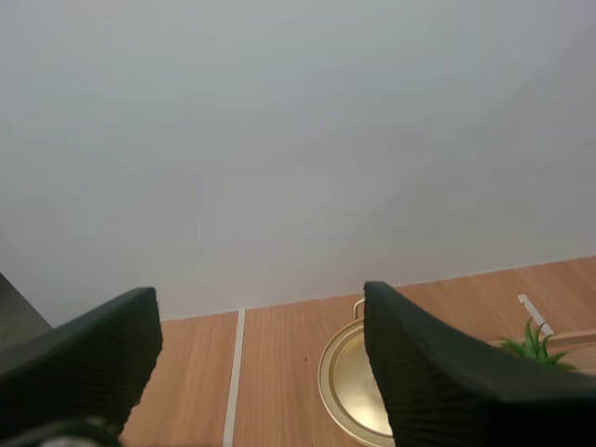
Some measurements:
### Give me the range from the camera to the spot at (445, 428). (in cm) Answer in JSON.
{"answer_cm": 6.6}

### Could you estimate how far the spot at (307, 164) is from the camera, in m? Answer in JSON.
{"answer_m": 0.481}

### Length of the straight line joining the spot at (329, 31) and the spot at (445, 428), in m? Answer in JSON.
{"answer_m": 0.409}

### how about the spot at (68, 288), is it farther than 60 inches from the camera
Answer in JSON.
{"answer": false}

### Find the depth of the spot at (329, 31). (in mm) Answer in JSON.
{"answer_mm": 392}

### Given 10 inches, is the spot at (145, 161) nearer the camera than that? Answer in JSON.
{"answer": false}

